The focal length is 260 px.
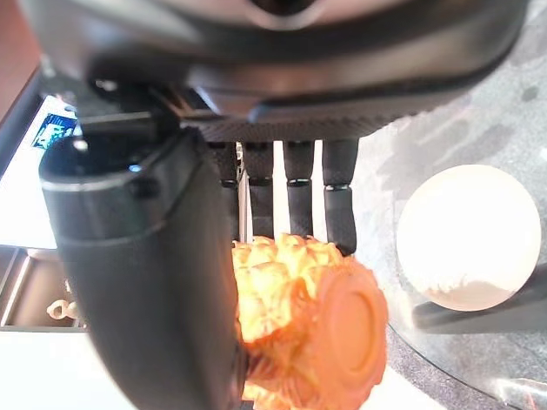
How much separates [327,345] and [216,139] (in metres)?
0.090

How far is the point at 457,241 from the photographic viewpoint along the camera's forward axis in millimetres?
337

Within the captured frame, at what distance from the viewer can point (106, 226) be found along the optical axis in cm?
4.9

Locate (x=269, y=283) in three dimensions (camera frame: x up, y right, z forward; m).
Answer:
(-0.035, -0.003, 0.117)

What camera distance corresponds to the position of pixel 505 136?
32.3 cm

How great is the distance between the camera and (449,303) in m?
0.327

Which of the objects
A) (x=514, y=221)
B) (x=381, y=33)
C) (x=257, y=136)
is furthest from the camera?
(x=514, y=221)

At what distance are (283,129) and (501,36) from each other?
53 mm

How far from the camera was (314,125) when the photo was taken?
3.22 inches

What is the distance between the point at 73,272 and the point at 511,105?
43.9 centimetres

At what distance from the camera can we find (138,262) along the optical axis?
0.053 metres

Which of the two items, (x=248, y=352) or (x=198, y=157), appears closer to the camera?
(x=198, y=157)

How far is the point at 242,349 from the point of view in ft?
0.287

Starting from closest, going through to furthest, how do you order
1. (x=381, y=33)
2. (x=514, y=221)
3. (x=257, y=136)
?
(x=381, y=33)
(x=257, y=136)
(x=514, y=221)

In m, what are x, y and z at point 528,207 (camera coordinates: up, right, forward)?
(-0.003, 0.258, 0.269)

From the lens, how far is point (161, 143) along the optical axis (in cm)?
5.2

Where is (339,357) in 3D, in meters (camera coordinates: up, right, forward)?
(-0.062, 0.027, 0.105)

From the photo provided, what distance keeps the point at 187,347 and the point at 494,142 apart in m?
0.415

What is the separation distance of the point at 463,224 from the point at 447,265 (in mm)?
57

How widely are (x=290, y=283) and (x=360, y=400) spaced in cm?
5.6

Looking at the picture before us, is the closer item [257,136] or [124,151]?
[124,151]

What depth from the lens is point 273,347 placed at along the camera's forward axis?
97 millimetres

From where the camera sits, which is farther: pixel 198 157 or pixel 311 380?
pixel 311 380
